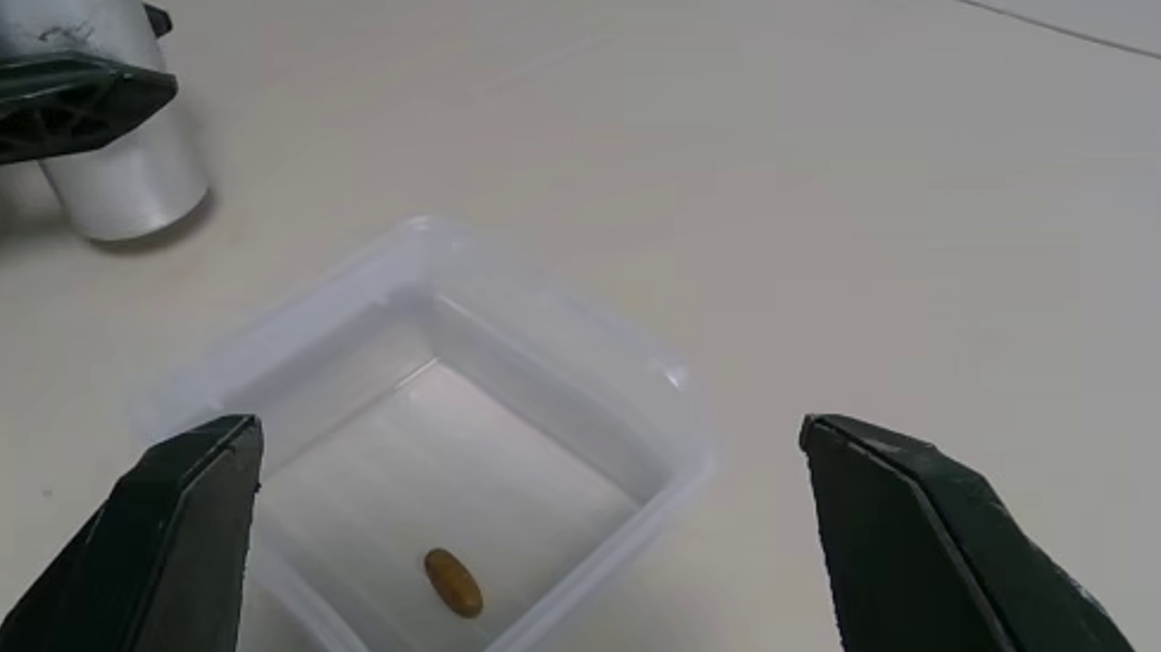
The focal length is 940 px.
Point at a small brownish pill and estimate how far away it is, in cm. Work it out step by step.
Position in the image: (453, 579)
Edges: (426, 556), (480, 610)
Size in the image = √((480 - 426)² + (610 - 556)²) = 76 px
Actual size ≈ 1.9 cm
Depth = focal length · actual size / size in the image = 940 · 1.9 / 76 = 23.5 cm
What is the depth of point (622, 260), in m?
0.32
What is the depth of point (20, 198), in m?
0.38
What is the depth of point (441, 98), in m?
0.41
